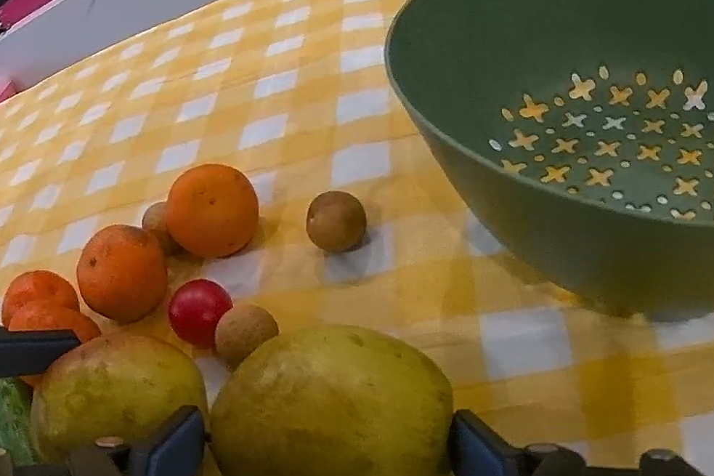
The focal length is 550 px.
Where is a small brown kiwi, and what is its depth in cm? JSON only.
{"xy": [337, 222], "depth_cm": 22.5}
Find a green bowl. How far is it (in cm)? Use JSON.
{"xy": [668, 123], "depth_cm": 22.1}
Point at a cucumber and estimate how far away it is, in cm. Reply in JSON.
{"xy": [2, 402], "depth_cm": 20.7}
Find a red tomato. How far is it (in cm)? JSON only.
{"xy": [200, 304], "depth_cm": 22.1}
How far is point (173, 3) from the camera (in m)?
1.549
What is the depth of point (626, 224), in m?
0.111
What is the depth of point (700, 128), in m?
0.212
